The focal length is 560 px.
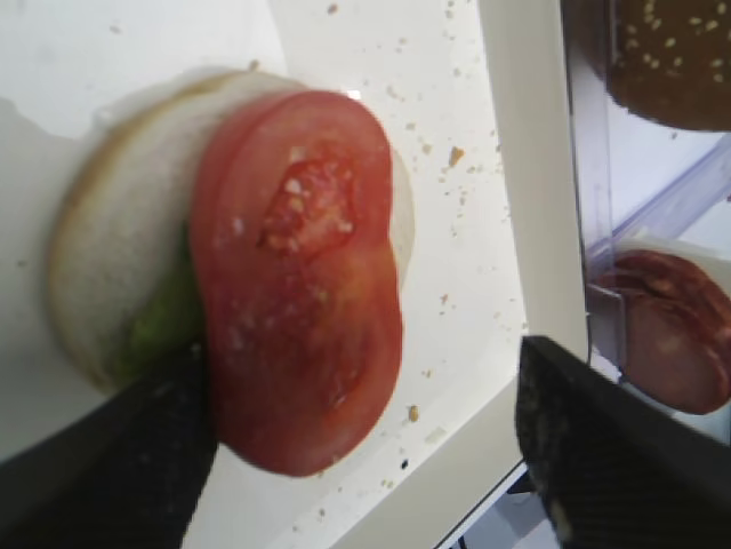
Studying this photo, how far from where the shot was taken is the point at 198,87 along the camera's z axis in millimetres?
124

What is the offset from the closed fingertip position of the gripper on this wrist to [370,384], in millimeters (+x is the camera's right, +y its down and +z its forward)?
(0, 7, 24)

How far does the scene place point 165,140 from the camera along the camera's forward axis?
117 mm

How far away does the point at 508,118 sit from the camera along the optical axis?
0.19 m

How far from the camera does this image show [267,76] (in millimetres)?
131

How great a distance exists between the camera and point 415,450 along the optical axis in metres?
0.22

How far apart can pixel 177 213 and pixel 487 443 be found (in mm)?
168

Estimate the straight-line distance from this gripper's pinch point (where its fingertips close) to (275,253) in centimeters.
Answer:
3.4

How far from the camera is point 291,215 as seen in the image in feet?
0.41

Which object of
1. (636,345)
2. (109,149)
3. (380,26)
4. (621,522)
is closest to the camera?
(621,522)

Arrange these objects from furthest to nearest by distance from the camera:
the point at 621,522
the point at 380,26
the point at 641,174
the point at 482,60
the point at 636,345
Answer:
the point at 641,174 → the point at 636,345 → the point at 482,60 → the point at 380,26 → the point at 621,522

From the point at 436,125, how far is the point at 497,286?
76 mm

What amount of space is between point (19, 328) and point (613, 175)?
0.23m

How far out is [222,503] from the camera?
172mm

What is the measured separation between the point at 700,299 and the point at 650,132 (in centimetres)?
8.6

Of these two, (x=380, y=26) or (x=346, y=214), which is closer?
(x=346, y=214)

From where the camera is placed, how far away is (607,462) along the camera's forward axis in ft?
0.27

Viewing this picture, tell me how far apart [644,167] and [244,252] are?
220 mm

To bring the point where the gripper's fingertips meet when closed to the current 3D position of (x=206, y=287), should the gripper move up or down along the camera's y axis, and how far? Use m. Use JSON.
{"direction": "up", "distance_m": 0.020}

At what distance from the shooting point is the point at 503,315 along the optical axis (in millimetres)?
231

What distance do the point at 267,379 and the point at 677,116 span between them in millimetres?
146

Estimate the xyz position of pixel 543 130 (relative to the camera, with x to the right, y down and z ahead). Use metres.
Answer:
(0.059, -0.039, 0.188)

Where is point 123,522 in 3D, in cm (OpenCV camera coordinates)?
(-3.3, 3.7, 7.7)

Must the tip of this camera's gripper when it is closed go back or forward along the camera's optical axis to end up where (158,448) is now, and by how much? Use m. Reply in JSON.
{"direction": "back", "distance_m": 0.032}

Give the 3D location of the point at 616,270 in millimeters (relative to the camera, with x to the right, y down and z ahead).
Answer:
(104, 9, 236)

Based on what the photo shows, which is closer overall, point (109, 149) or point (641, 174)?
point (109, 149)

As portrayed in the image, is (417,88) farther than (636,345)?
No
